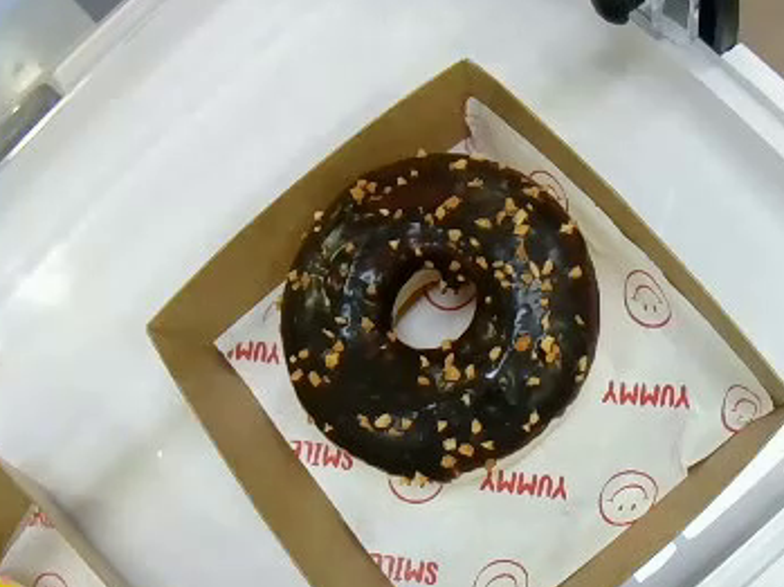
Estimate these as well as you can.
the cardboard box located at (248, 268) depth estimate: 24.5 centimeters
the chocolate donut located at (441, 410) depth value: 21.2 centimeters
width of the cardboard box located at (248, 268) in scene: 13.3 centimeters
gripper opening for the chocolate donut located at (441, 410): 9.1 centimeters
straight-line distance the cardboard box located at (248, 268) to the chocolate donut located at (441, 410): 8.2 centimeters
